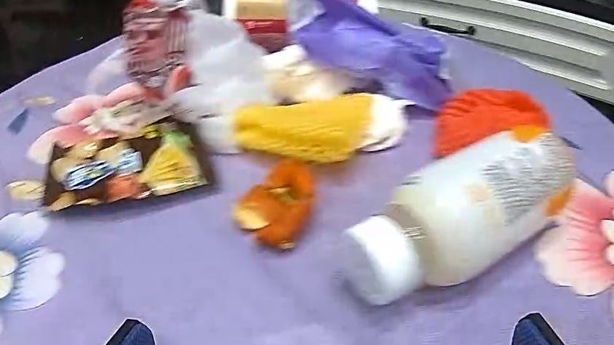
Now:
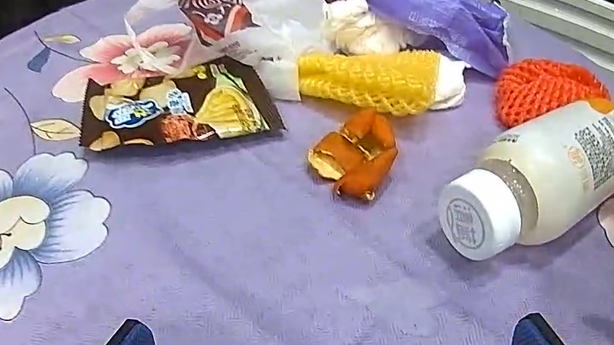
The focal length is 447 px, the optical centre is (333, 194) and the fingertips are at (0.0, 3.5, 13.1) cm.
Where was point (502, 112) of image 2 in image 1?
[438, 147]
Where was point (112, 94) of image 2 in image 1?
[72, 157]
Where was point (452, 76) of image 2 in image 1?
[389, 116]
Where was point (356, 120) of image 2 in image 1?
[280, 171]
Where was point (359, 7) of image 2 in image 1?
[296, 56]
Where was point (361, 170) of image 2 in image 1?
[281, 220]
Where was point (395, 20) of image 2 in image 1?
[331, 66]
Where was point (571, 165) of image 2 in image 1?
[473, 204]
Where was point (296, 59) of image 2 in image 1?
[232, 115]
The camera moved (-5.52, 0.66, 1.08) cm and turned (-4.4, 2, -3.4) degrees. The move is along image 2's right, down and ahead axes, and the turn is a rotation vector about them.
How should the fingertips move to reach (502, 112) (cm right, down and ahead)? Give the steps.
Match in image 1: (438, 147)
Lens distortion: too large to triangulate
Depth: about 30.7 cm
Right of the camera: about 12.4 cm
Down from the camera: about -6.0 cm
From the fingertips = (right, down, depth) - fingertips = (12.4, -6.0, 30.7) - (0.0, 3.5, 13.1) = (12.4, -9.5, 17.6) cm
Between the fingers? no
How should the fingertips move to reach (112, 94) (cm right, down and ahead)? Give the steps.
Match in image 1: (72, 157)
Lens distortion: too large to triangulate
Depth: about 28.5 cm
Right of the camera: about -15.7 cm
Down from the camera: about -7.1 cm
From the fingertips = (right, down, depth) - fingertips = (-15.7, -7.1, 28.5) - (0.0, 3.5, 13.1) = (-15.7, -10.6, 15.4) cm
Between the fingers? no
